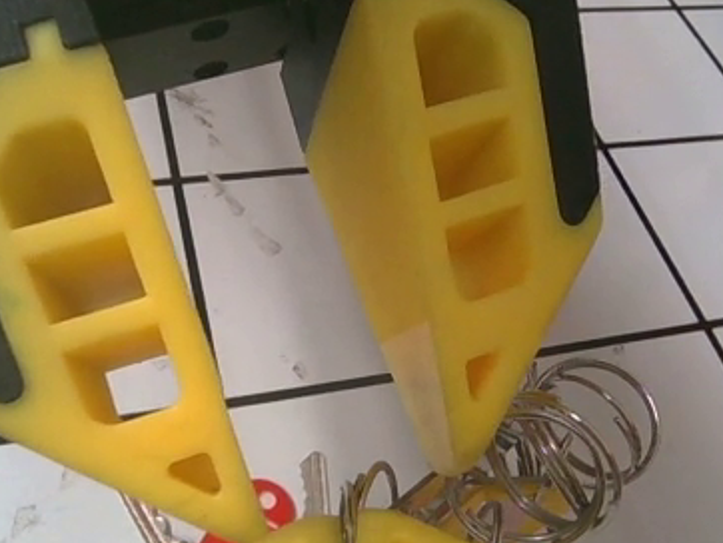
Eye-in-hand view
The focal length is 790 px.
Looking at this photo, what's the depth of the surface at [106, 24], in centimetres? No need to be exact. Leave out the unit.
=> 12
How far does the surface at [286, 450] lie from the point of view of this shot, in centimetres? No need to be exact. Leave out the unit.
=> 26
Give me the depth of the surface at [34, 492]. In centimetres, please. No need to be exact. Leave out the unit.
=> 24
Which of the two, the surface at [284, 282] or the surface at [466, 220], is further from the camera?
=> surface at [284, 282]
How far away from the viewer does the surface at [210, 70] sit, in centimetres? No need to be exact. Leave out the unit.
=> 14
The surface at [284, 282] and the surface at [466, 220]: distance, in centimetres? No need to be exact. Leave out the unit.
=> 21
How far apart are the surface at [106, 24] and the surface at [34, 492] in real space, point to point, in centimetres? No need to be exact. Leave out the unit.
=> 17
